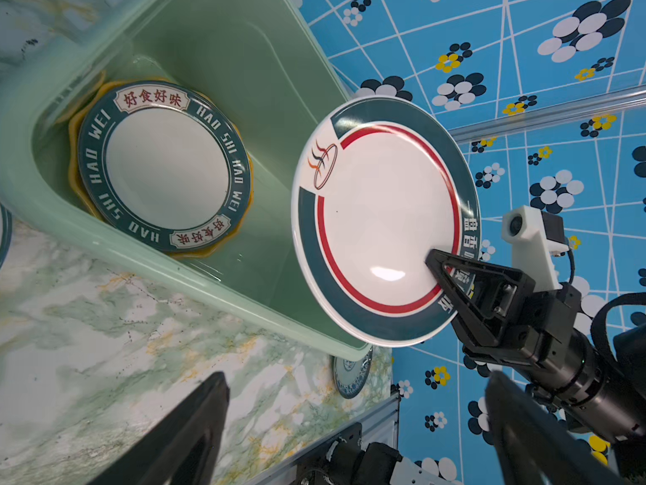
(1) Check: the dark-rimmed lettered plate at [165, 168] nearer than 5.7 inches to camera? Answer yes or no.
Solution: no
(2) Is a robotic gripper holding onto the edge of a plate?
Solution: Yes, a black gripper is holding a plate by its edge.
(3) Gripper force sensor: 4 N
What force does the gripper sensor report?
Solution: 4 N
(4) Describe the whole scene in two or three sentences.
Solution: A black robotic gripper holds a white plate with a dark band and a red ring above a pale green plastic bin. Another plate with lettering around its rim lies inside the bin, which rests on a marble-patterned surface. Beside it is a bright blue surface with white lines and flower-like clusters of dots.
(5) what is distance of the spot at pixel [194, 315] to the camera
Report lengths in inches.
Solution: 15.4 inches
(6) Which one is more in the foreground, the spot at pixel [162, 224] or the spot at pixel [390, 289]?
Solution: the spot at pixel [390, 289]
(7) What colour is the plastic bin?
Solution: Pale mint green
